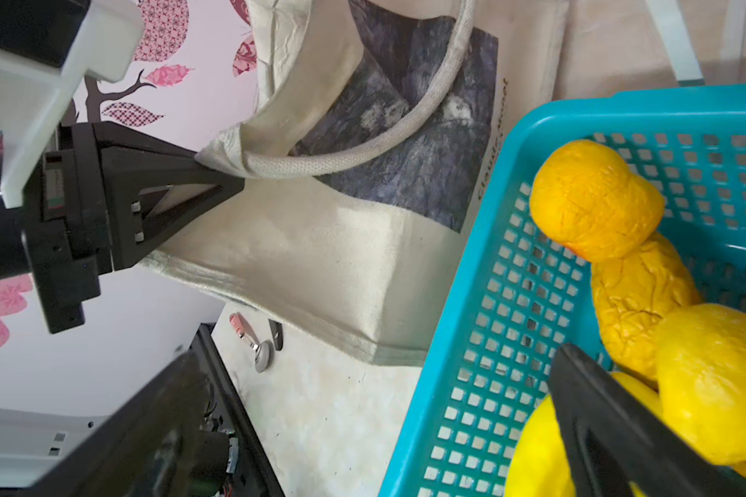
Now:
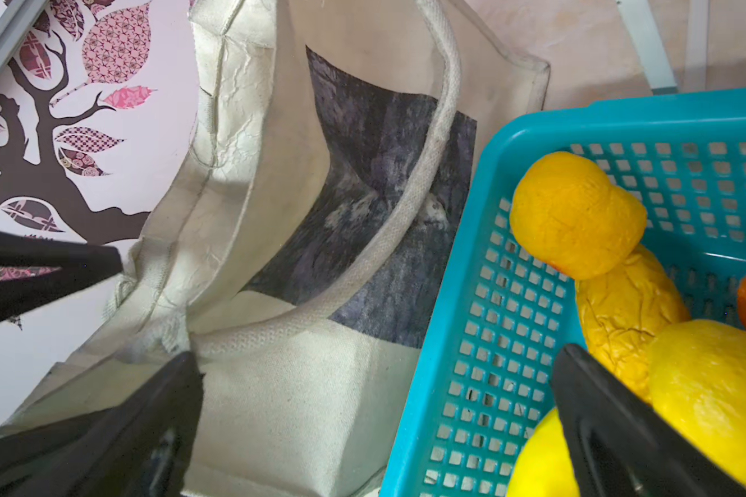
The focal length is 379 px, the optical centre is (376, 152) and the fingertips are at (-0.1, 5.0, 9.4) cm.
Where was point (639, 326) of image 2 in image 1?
[650, 309]
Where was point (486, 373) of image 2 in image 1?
[500, 345]
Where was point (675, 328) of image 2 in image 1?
[683, 311]
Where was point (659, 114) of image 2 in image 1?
[682, 105]
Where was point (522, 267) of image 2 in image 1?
[540, 249]
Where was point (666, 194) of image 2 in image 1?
[686, 184]
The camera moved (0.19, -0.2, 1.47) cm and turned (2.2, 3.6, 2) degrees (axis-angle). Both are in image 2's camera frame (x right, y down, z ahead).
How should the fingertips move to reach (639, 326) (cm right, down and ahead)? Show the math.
Same point in image 1: (650, 309)
Lens distortion: small
Corrected for the turn = (650, 309) rotated by (-2.2, -3.6, -2) degrees = (625, 310)
Parallax in y = 310 − 326 = -16 px
Pixels from centre = 310 − 152 = 158 px
Depth = (focal length × move down − pixels from centre × move ahead) ÷ parallax = (379 × (-0.2) − 158 × 1.47) ÷ (-16) = (-75.8 − 232.26) ÷ (-16) = -308.06 ÷ (-16) = 19.3 cm
Right of the camera ≈ 13.4 cm
Down from the camera ≈ 8.3 cm
From the fingertips = (right, down, depth) − fingertips = (13.4, 8.3, 19.3) − (-0.1, 5.0, 9.4) = (13.5, 3.3, 9.9) cm
If I closed now, would that point be between the fingertips? no
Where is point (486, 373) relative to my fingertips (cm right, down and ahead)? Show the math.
Same point in image 1: (500, 345)
Lens distortion: small
Corrected for the turn = (500, 345) rotated by (-2.2, -3.6, -2) degrees = (483, 356)
Parallax in y = 356 − 373 = -17 px
Pixels from centre = 356 − 152 = 204 px
Depth = (focal length × move down − pixels from centre × move ahead) ÷ parallax = (379 × (-0.2) − 204 × 1.47) ÷ (-17) = (-75.8 − 299.88) ÷ (-17) = -375.68 ÷ (-17) = 22.1 cm
Right of the camera ≈ 6.5 cm
Down from the camera ≈ 12.1 cm
From the fingertips = (right, down, depth) − fingertips = (6.5, 12.1, 22.1) − (-0.1, 5.0, 9.4) = (6.6, 7.1, 12.7) cm
If I closed now, would that point be between the fingertips? no
